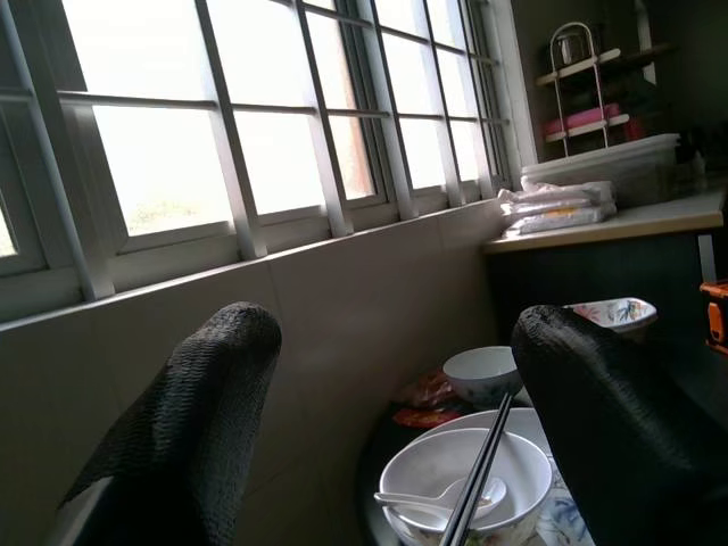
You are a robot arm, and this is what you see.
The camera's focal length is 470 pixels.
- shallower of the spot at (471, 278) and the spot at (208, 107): The spot at (208, 107)
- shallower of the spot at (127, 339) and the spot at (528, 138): The spot at (127, 339)
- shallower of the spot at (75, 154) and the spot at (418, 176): The spot at (75, 154)
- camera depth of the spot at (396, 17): 37.4 inches
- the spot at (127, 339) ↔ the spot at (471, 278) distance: 25.6 inches
